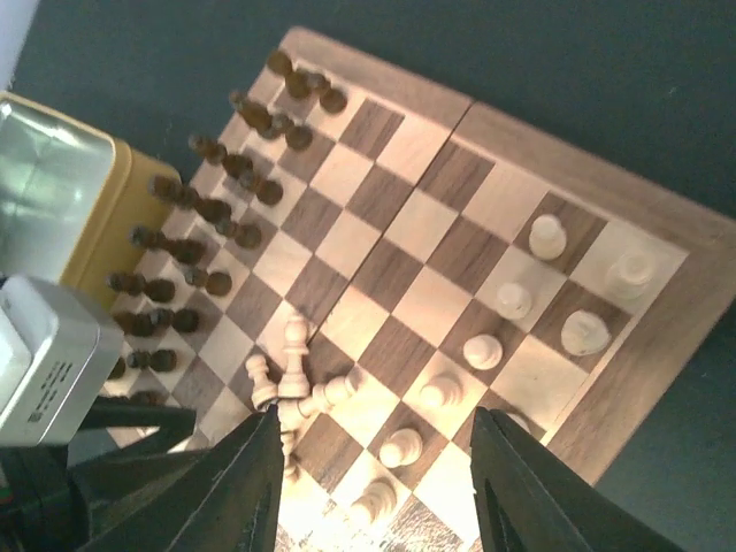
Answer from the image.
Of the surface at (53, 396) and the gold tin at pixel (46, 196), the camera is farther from the gold tin at pixel (46, 196).
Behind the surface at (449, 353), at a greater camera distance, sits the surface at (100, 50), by 20.4 cm.
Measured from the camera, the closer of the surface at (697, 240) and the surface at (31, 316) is the surface at (31, 316).
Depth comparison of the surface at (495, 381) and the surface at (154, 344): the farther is the surface at (154, 344).
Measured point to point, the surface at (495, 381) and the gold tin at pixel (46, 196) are 41.9 cm apart.
